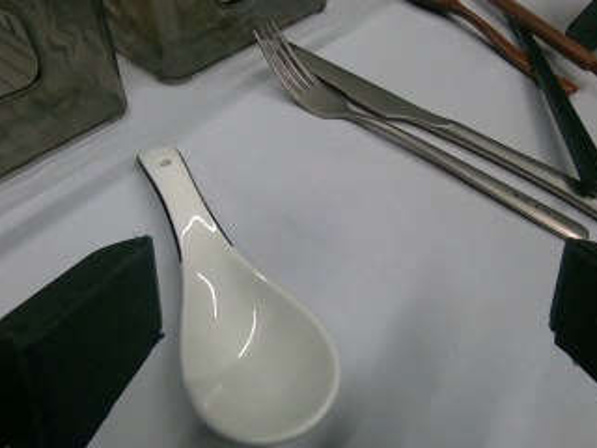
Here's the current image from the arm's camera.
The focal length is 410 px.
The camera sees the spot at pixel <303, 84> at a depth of 22.4 cm.
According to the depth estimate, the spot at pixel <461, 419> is 12.7 cm from the camera.
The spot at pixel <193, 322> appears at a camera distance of 12.7 cm.
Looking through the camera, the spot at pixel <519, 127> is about 22.9 cm away.
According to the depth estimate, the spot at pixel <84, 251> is 15.2 cm from the camera.
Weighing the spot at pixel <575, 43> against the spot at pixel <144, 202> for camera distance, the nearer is the spot at pixel <144, 202>.
